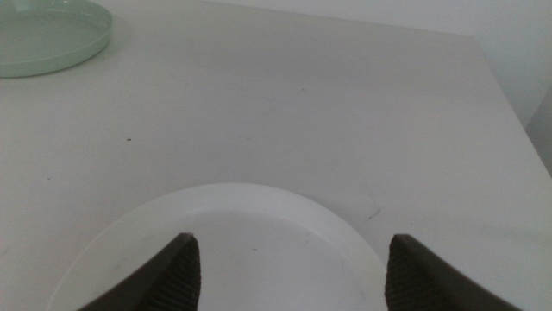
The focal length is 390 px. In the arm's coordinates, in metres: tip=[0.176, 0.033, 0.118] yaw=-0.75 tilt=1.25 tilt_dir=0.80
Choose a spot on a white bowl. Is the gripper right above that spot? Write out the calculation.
White bowl: at (233, 250)
Spot straight below the gripper: below the image
Offset right in the image ≈ -0.028 m
Offset up in the image ≈ 0.082 m
Image right, in the arm's axes = (cos(yaw), sin(yaw)) = (cos(-0.75), sin(-0.75)) = (0.732, -0.682)
Image up, in the arm's axes = (-sin(yaw), cos(yaw)) = (0.682, 0.732)
Move = offset right * image right + offset up * image up = -0.028 * (0.732, -0.682) + 0.082 * (0.682, 0.732) = (0.035, 0.079) m
Target = tip + move = (0.176, 0.033) + (0.035, 0.079) = (0.211, 0.112) m
Length of the move = sqrt(0.035^2 + 0.079^2) = 0.086 m
Lined up (within 0.02 m)? 0.086 >= 0.02, so no
